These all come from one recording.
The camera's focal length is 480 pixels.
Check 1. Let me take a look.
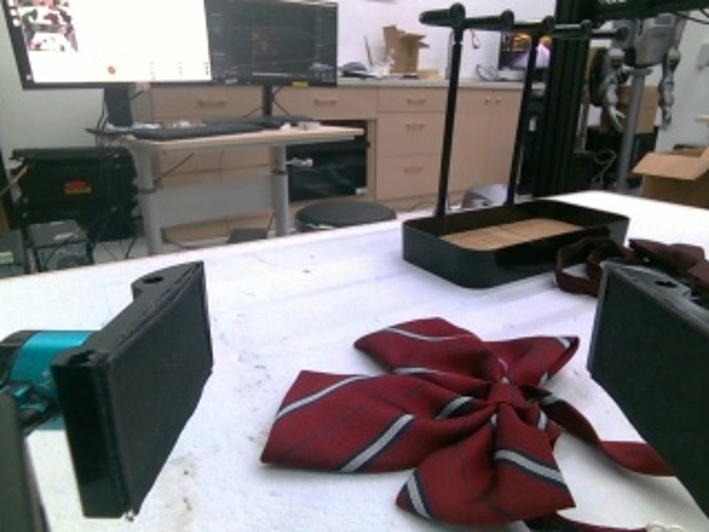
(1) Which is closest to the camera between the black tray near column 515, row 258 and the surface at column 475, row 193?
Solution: The black tray near column 515, row 258.
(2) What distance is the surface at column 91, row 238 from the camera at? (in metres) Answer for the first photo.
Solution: 2.53 metres.
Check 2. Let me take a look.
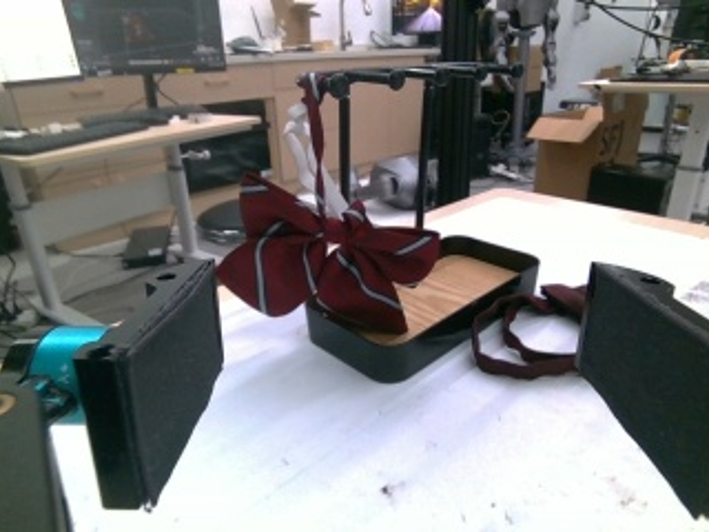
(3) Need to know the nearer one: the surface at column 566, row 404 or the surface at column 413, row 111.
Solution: The surface at column 566, row 404.
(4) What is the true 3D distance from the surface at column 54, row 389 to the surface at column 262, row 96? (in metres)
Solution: 2.84 metres.
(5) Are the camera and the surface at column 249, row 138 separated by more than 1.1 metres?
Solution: Yes.
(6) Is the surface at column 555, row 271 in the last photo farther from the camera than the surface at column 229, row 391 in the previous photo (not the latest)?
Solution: Yes.
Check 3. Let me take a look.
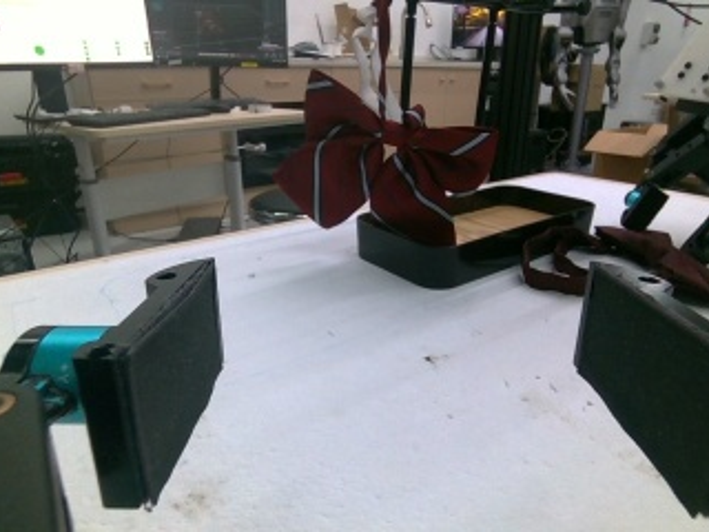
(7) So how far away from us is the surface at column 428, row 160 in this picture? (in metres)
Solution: 0.32 metres.
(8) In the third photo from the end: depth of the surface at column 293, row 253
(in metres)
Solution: 0.43 metres.
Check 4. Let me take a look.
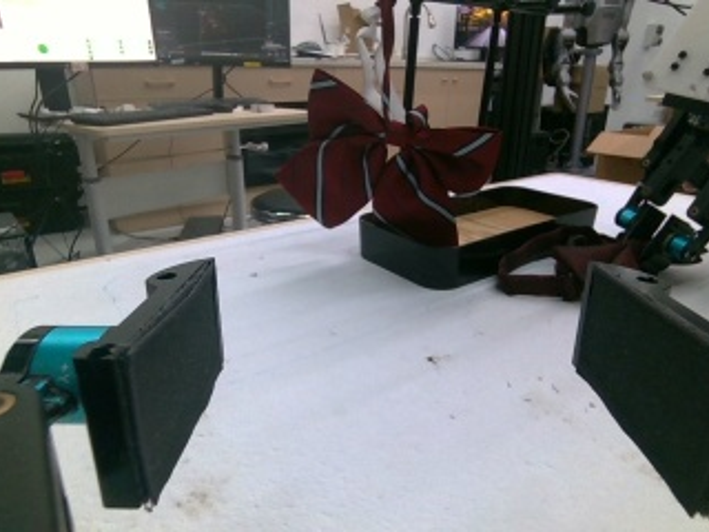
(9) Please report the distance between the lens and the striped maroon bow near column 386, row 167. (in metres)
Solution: 0.33 metres.
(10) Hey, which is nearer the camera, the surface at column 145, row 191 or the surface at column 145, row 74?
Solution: The surface at column 145, row 191.
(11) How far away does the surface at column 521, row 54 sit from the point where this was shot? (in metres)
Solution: 1.70 metres.
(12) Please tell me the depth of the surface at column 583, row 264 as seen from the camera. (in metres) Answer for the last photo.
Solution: 0.33 metres.
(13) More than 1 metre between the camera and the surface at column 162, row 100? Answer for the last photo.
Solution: Yes.
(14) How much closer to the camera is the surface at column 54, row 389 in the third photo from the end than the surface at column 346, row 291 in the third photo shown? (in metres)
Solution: 0.25 metres.
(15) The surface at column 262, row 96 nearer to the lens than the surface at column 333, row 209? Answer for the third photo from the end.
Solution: No.
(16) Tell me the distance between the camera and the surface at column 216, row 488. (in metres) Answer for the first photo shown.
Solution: 0.17 metres.
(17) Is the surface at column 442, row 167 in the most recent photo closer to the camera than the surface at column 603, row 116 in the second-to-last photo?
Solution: Yes.
